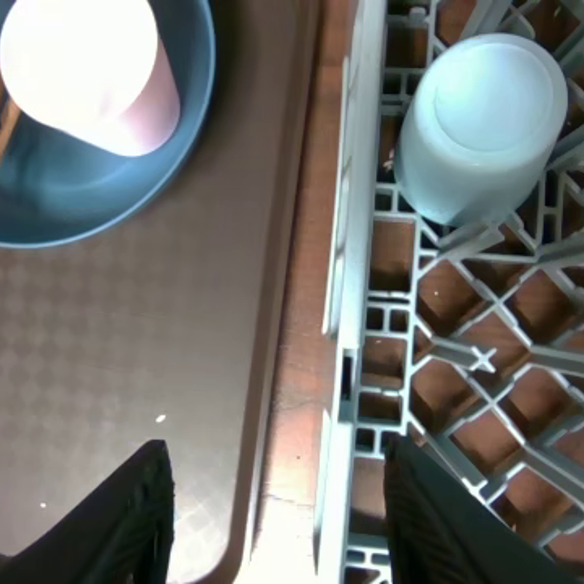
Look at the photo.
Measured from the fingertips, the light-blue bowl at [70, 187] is 28.0 cm away.
